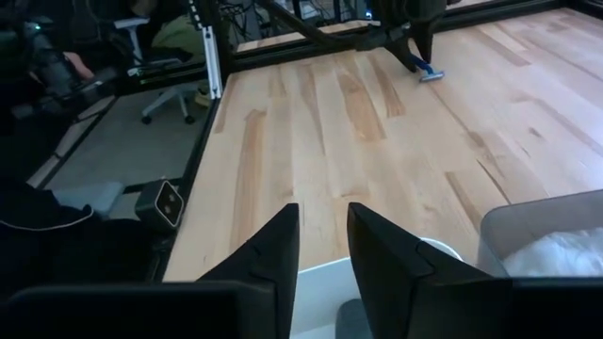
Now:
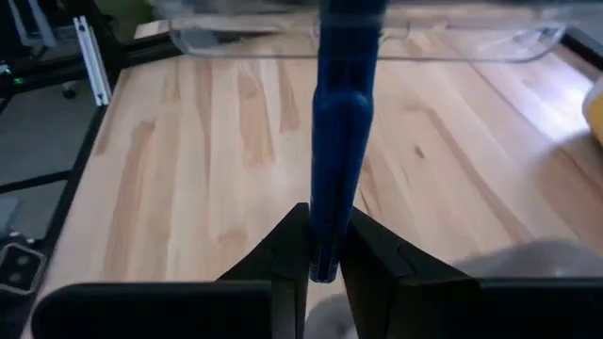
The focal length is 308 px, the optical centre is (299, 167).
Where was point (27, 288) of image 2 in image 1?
[174, 223]
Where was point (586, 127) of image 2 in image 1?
out of view
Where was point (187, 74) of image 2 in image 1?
[290, 77]
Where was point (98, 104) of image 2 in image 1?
[212, 97]
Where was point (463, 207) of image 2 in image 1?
[595, 175]
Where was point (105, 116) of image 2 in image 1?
[219, 106]
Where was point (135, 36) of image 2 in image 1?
[238, 50]
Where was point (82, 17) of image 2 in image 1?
[209, 27]
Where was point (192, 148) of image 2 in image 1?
[304, 128]
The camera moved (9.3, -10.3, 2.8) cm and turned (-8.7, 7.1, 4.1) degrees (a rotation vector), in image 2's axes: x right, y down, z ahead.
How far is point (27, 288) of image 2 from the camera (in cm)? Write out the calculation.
Same point in image 1: (174, 223)
Lens distortion: small
Corrected for the turn = (174, 223) rotated by (8.7, -7.1, -4.1) degrees = (133, 188)
Shift in x = 133 - 27 = 106 px
Pixels from centre = 133 - 299 = -166 px
Depth = (focal length * move right - pixels from centre * move ahead) / shift = (308 * 9.3 - (-166) * 2.8) / 106 = (2864.4 - (-464.8)) / 106 = 3329.2 / 106 = 31.4 cm
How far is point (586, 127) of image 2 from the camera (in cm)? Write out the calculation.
Same point in image 1: out of view, so can't triangulate
Depth: about 35.2 cm
